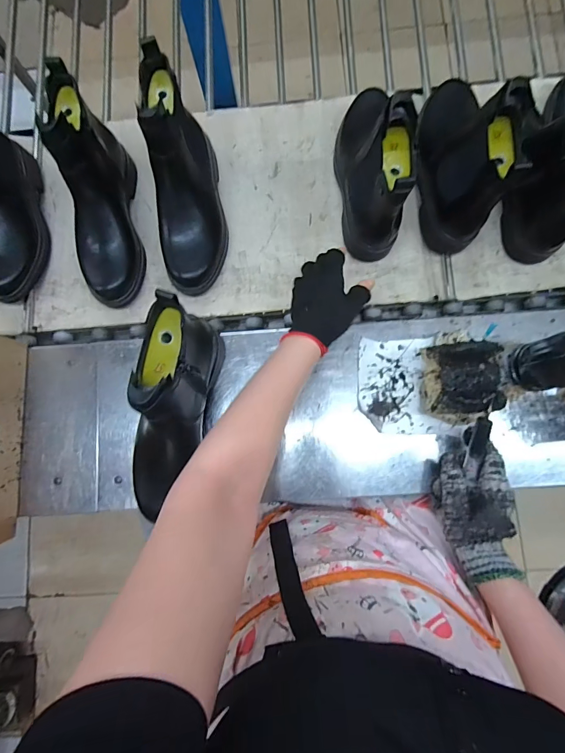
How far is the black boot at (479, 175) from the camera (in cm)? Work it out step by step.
Edges: (455, 79), (455, 254)
True span ≈ 22.9 cm
Span in pixels = 254 - 79 = 175 px
Focal length ≈ 370 px
Depth = focal length · true span / span in pixels = 370 · 22.9 / 175 = 48.4 cm
